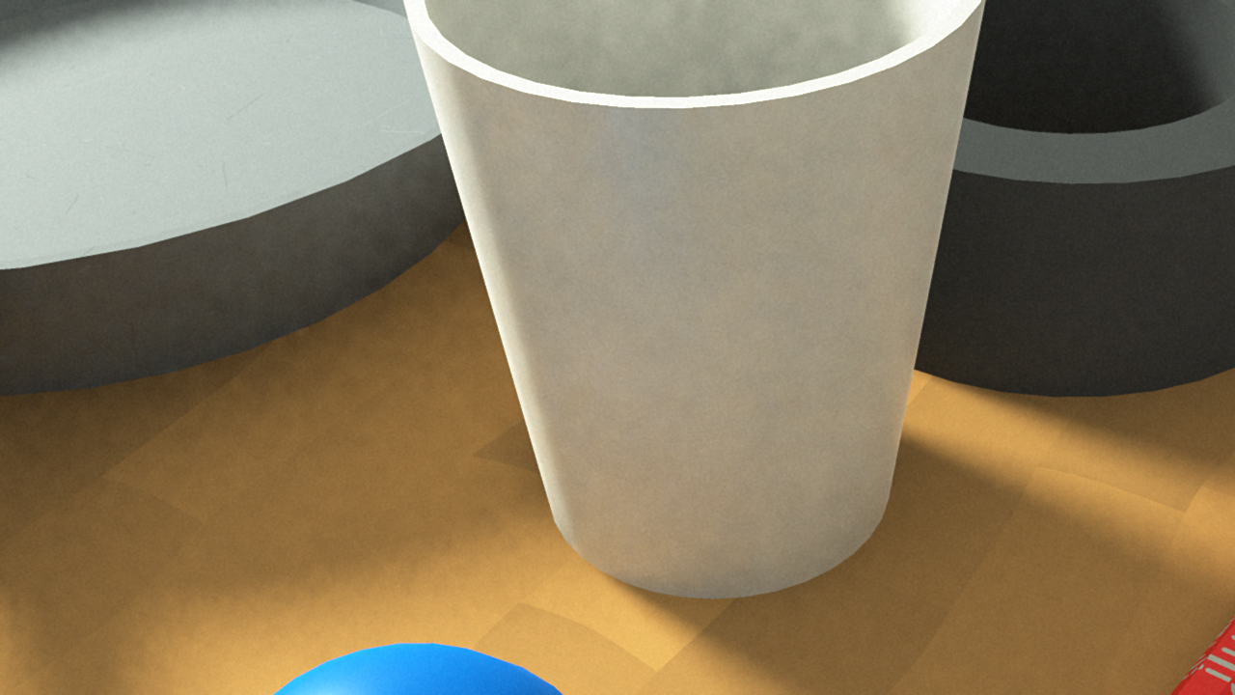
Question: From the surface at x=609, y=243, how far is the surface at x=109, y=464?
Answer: 14.1 centimeters

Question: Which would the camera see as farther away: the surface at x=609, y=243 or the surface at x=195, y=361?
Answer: the surface at x=195, y=361

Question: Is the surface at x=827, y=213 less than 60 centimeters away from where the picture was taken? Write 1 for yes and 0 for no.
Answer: 1

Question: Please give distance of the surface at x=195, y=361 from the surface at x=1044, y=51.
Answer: 20.0 centimeters

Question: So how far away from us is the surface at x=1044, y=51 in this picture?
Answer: 43.1 centimeters

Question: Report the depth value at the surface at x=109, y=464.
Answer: 37.4 centimeters

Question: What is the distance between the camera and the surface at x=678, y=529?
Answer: 32.0 centimeters

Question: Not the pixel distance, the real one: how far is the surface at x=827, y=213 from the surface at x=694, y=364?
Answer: 3.3 centimeters

